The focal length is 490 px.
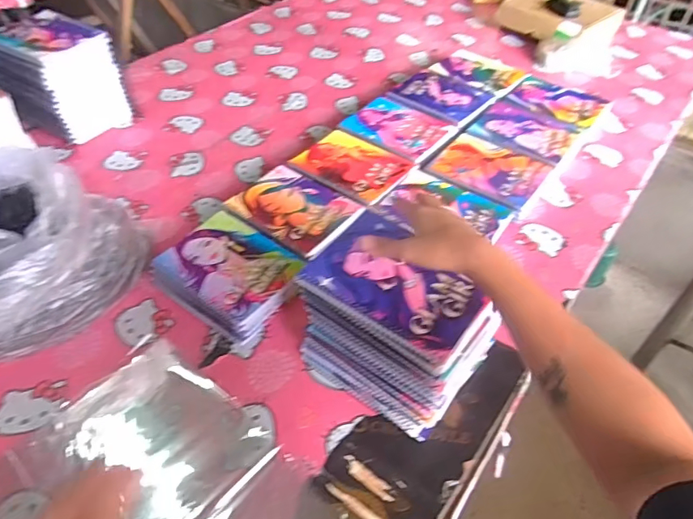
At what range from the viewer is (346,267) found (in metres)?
0.583

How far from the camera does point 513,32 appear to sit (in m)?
1.481

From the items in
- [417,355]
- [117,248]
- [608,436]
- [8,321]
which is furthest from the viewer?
[117,248]

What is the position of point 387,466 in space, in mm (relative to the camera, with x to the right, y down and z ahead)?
(49, 252, 594)

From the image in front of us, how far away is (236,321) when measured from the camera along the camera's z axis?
69.2 cm

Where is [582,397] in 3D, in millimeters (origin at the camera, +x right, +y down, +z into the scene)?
(183, 107, 378)

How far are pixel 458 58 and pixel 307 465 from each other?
3.576 feet

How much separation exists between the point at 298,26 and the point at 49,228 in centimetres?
116.1

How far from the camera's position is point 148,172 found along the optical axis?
3.308 ft

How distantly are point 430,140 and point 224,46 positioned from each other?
771 millimetres

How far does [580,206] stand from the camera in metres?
0.940

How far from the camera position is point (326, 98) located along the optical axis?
48.06 inches

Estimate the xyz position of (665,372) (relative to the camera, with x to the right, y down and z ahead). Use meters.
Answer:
(1.091, 0.388, 1.670)

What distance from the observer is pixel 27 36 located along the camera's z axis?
3.426 feet

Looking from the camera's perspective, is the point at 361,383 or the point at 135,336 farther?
the point at 135,336

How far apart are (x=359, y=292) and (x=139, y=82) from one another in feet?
3.385

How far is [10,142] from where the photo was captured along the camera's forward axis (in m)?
0.788

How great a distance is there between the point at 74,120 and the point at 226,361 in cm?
71.0

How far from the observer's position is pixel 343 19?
5.227 ft

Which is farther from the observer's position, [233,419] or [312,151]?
[312,151]

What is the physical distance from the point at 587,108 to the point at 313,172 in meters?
0.660

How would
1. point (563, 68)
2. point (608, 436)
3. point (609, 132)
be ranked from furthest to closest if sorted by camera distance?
point (563, 68)
point (609, 132)
point (608, 436)

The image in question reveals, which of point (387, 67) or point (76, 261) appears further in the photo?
point (387, 67)
